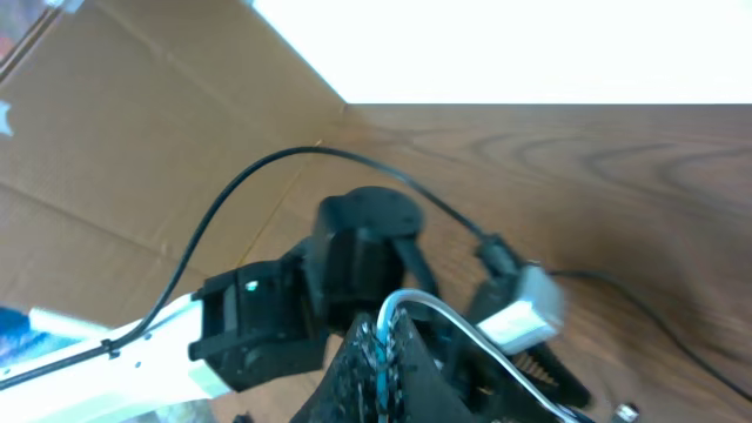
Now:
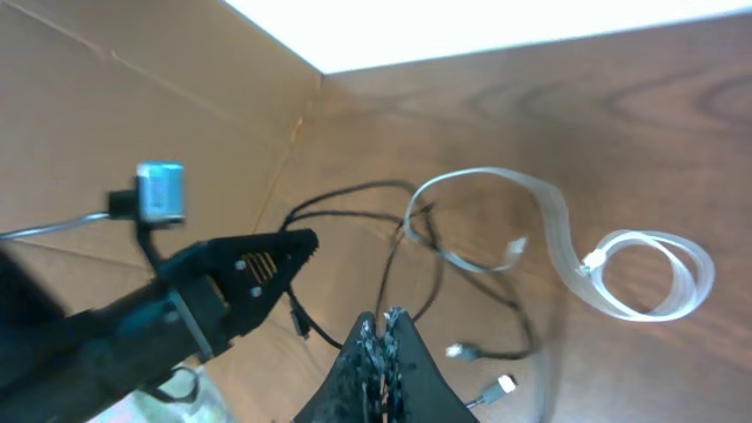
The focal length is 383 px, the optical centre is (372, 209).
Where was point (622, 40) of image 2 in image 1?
[607, 113]
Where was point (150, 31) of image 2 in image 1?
[204, 41]
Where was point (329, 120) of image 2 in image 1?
[346, 144]
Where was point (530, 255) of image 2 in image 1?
hidden
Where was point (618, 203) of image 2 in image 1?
[588, 246]
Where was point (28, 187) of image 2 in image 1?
[68, 157]
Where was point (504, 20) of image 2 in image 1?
[512, 82]
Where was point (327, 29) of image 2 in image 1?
[358, 65]
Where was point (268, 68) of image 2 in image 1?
[299, 90]
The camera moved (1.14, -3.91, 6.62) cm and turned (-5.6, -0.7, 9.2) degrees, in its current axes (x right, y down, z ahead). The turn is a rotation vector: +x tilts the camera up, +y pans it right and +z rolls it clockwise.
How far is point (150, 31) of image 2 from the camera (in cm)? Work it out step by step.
In image 1: (204, 41)
Lens distortion: small
Corrected for the turn = (204, 41) rotated by (5.6, 0.7, -9.2) degrees = (173, 26)
Shift in x = 173 - 150 = 23 px
Pixels from centre = 173 - 372 = -199 px
Depth = (focal length * move right - pixels from centre * move ahead) / shift = (383 * 1.14 - (-199) * 6.62) / 23 = (436.62 - (-1317.38)) / 23 = 1754 / 23 = 76.3 cm
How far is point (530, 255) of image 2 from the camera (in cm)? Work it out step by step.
In image 1: hidden, so can't triangulate
Depth by eye: about 46.2 cm
